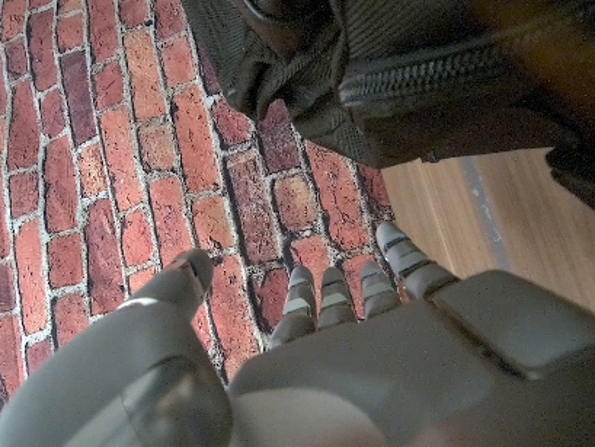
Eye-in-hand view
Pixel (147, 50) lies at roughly 62 cm from the camera.
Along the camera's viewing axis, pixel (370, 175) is 52 cm out.
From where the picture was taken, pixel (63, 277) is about 53 cm away.
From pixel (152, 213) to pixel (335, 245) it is 31 cm.
